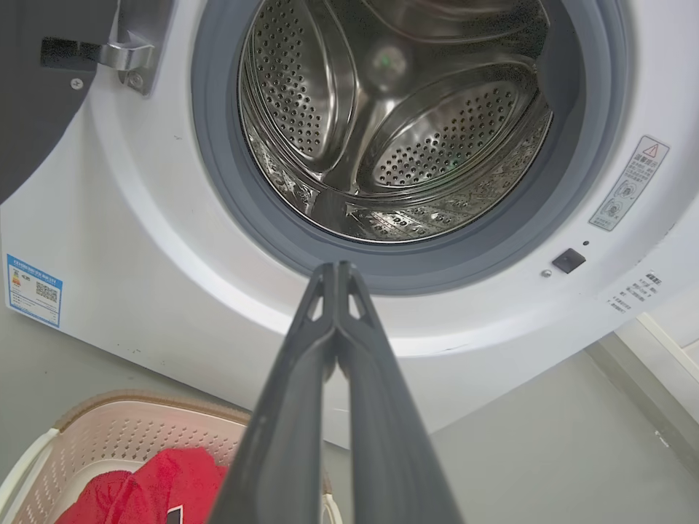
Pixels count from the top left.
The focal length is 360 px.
- larger camera distance point (558,327) or point (67,358): Point (67,358)
- camera range to point (653,174): 0.29 metres
- point (28,299) range from camera: 0.45 metres
